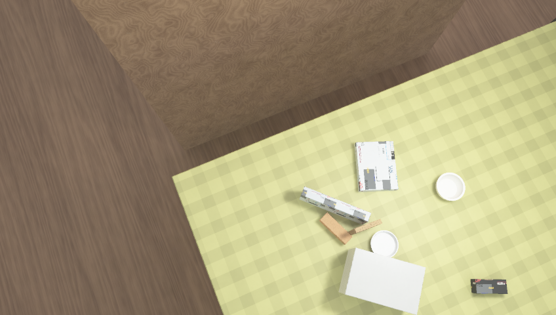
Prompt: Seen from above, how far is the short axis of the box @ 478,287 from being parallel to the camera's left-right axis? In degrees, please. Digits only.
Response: 88

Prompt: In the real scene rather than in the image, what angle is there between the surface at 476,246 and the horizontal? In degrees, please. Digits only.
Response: 0

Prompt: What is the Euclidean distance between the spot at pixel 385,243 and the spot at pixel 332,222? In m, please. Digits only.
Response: 0.123

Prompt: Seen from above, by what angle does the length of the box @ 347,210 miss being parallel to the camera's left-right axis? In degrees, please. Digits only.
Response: 22

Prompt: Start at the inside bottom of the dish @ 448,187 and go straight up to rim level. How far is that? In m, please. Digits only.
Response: 0.020

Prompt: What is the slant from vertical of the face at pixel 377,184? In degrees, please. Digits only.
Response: 90

